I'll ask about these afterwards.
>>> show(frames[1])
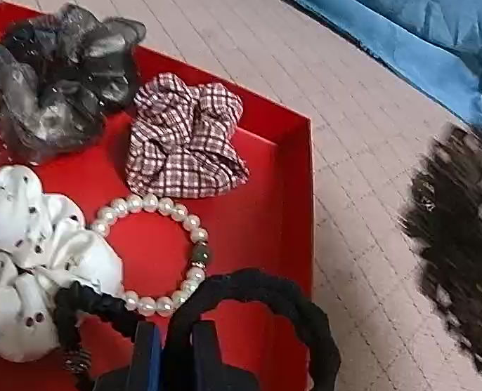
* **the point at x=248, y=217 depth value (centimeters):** 27
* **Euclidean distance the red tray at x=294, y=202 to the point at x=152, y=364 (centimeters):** 18
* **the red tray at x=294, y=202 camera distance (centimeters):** 27
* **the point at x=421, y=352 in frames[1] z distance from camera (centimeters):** 27
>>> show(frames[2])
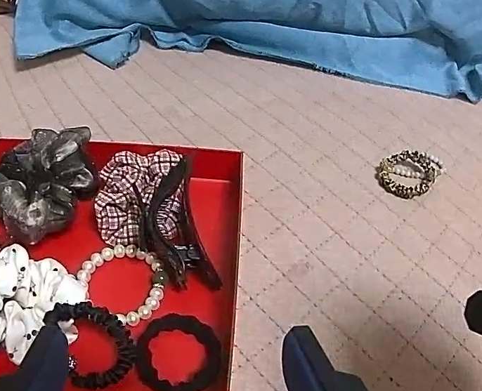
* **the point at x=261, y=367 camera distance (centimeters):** 26
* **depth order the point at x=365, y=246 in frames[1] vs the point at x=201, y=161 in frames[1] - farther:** point at x=365, y=246 in frames[1]
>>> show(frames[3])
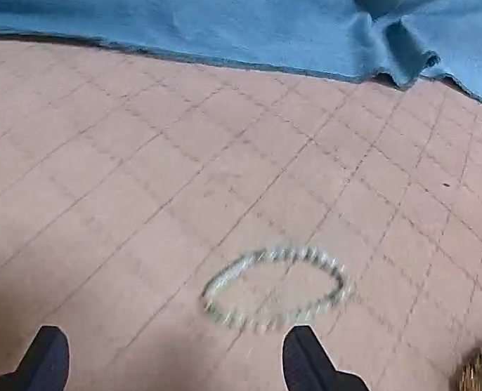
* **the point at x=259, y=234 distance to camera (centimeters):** 22
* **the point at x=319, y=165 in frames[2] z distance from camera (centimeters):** 42
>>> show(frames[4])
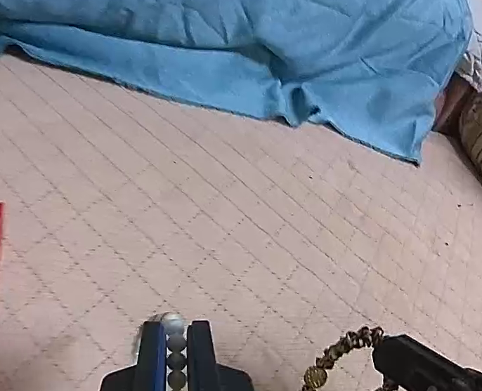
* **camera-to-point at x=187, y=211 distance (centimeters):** 40
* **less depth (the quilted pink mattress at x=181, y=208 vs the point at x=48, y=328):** point at x=48, y=328
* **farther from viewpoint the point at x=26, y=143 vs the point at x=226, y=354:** point at x=26, y=143
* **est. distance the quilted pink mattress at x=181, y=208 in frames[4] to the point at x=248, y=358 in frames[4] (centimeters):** 15
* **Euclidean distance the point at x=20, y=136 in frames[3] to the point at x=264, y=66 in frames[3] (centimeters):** 18
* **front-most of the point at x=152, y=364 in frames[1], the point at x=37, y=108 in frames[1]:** point at x=152, y=364 in frames[1]
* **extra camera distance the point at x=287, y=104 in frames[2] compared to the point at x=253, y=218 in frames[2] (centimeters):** 14
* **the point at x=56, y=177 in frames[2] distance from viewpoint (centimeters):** 32
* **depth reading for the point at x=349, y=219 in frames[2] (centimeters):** 37
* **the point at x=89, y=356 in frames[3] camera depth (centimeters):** 16
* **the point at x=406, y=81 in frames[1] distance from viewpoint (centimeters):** 51
